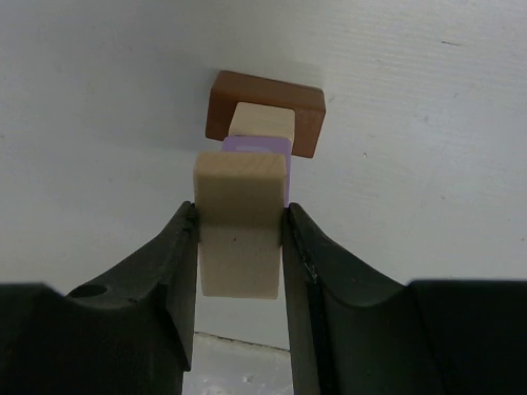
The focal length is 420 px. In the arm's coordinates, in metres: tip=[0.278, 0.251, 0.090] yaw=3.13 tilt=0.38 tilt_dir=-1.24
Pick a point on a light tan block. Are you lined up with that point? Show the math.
Light tan block: at (239, 186)
Spot straight below the gripper: (240, 210)
Error right in the image: about 0.001 m
Error up in the image: about 0.017 m
Image right, in the arm's axes = (cos(yaw), sin(yaw)) = (cos(3.13), sin(3.13)) = (-1.000, 0.012)
Image up, in the arm's axes = (-sin(yaw), cos(yaw)) = (-0.012, -1.000)
Move = error right * image right + error up * image up = 0.001 * (-1.000, 0.012) + 0.017 * (-0.012, -1.000) = (-0.001, -0.017) m
New position = tip + move = (0.278, 0.251) + (-0.001, -0.017) = (0.277, 0.234) m
Distance to move = sqrt((-0.001)^2 + (-0.017)^2) = 0.017 m
Lined up (within 0.02 m)? 0.017 < 0.02, so yes
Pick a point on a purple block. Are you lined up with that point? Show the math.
Purple block: at (235, 142)
Spot straight below the gripper: (240, 210)
Error right in the image: about -0.008 m
Error up in the image: about 0.007 m
Image right, in the arm's axes = (cos(yaw), sin(yaw)) = (cos(3.13), sin(3.13)) = (-1.000, 0.012)
Image up, in the arm's axes = (-sin(yaw), cos(yaw)) = (-0.012, -1.000)
Move = error right * image right + error up * image up = -0.008 * (-1.000, 0.012) + 0.007 * (-0.012, -1.000) = (0.008, -0.007) m
New position = tip + move = (0.278, 0.251) + (0.008, -0.007) = (0.286, 0.244) m
Distance to move = sqrt(0.008^2 + (-0.007)^2) = 0.011 m
Lined up (within 0.02 m)? 0.011 < 0.02, so yes
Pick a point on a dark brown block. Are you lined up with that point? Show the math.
Dark brown block: at (233, 89)
Spot straight below the gripper: (240, 210)
Error right in the image: about -0.015 m
Error up in the image: about 0.016 m
Image right, in the arm's axes = (cos(yaw), sin(yaw)) = (cos(3.13), sin(3.13)) = (-1.000, 0.012)
Image up, in the arm's axes = (-sin(yaw), cos(yaw)) = (-0.012, -1.000)
Move = error right * image right + error up * image up = -0.015 * (-1.000, 0.012) + 0.016 * (-0.012, -1.000) = (0.015, -0.016) m
New position = tip + move = (0.278, 0.251) + (0.015, -0.016) = (0.293, 0.235) m
Distance to move = sqrt(0.015^2 + (-0.016)^2) = 0.022 m
Lined up (within 0.02 m)? 0.022 >= 0.02, so no
